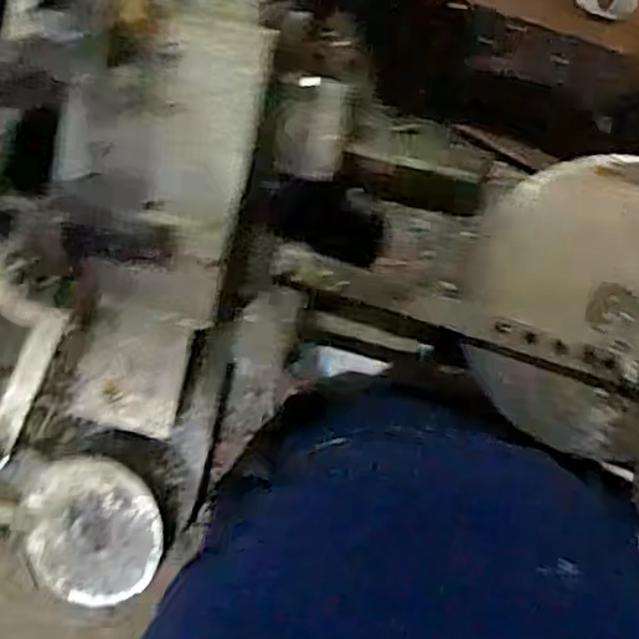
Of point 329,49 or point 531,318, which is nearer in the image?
point 531,318

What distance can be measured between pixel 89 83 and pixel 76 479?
0.259 m

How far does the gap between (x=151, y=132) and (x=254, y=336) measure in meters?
0.148

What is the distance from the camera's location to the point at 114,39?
0.443 metres

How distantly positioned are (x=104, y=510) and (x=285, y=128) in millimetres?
278

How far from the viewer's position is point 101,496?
1.776 ft

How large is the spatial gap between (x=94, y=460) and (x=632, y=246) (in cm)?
37.8

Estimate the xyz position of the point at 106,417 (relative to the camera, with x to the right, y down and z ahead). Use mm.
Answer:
(-141, 65, 545)

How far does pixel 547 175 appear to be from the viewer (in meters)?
0.472

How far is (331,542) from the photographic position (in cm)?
48.0

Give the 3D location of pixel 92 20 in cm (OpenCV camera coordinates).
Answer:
(-12.4, -16.5, 44.1)

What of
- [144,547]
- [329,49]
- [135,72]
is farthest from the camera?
[329,49]

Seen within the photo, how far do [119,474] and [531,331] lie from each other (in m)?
0.284

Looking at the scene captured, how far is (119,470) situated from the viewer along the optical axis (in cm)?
53.6

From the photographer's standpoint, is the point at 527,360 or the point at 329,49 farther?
the point at 329,49

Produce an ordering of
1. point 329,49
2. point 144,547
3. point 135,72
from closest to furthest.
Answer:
point 135,72 → point 144,547 → point 329,49

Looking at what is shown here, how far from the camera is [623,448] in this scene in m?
0.478

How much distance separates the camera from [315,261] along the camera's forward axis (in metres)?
0.507

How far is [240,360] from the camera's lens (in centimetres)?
54.1

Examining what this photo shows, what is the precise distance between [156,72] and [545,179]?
0.788 ft

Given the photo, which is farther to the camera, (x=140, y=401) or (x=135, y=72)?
(x=140, y=401)

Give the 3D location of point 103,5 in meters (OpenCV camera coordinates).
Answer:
(-0.116, -0.171, 0.434)

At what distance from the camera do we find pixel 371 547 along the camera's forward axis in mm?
483
